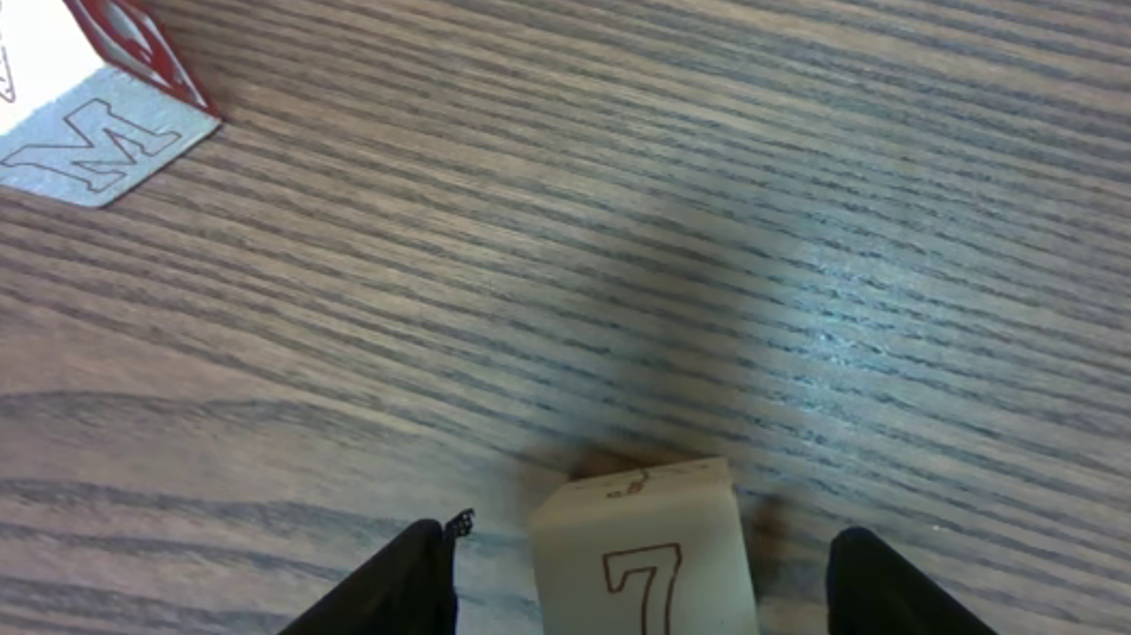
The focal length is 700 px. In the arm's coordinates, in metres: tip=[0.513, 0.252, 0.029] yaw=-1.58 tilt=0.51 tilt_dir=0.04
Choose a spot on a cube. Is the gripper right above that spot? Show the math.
Cube: pixel (95, 104)
Going straight down, the gripper lands at: (657, 570)
Offset right in the image: about -0.094 m
Offset up in the image: about 0.071 m
Image right, in the arm's axes = (cos(yaw), sin(yaw)) = (cos(-1.58), sin(-1.58)) = (-0.009, -1.000)
Image up, in the arm's axes = (-sin(yaw), cos(yaw)) = (1.000, -0.009)
Move = offset right * image right + offset up * image up = -0.094 * (-0.009, -1.000) + 0.071 * (1.000, -0.009) = (0.072, 0.093) m
New position = tip + move = (0.513, 0.252) + (0.072, 0.093) = (0.585, 0.345) m
Length of the move = sqrt(0.072^2 + 0.093^2) = 0.118 m
Lined up (within 0.02 m)? 0.118 >= 0.02, so no
